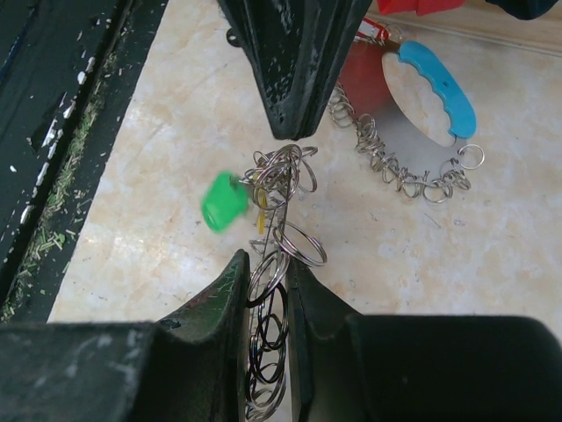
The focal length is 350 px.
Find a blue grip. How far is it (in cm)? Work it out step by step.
Pixel: (414, 53)
Edge pixels: (407, 41), (472, 135)
Span in the image = √((472 − 407)² + (135 − 41)²) = 114 px
Real span ≈ 11.6 cm
Distance from the camera = focal length × real span / span in the image = 350 × 11.6 / 114 = 35.6 cm
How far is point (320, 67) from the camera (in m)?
0.103
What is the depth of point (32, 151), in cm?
27.4
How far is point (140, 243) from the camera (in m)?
0.269
